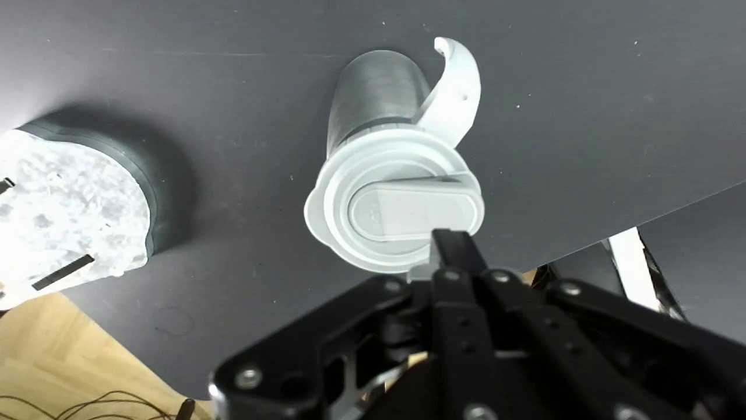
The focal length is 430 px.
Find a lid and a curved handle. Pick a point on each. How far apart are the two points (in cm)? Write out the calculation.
Lid: pixel (397, 190), depth ≈ 21.2 cm
Curved handle: pixel (444, 117), depth ≈ 22.3 cm
Offset across the image ≈ 4.6 cm
Depth offset = 22.3 − 21.2 = 1.1 cm
Straight-line distance = √(offset across the image² + depth offset²) = √(4.6² + 1.1²) = 4.7 cm
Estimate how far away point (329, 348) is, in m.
0.096
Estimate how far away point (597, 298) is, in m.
0.116
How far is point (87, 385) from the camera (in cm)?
169.1
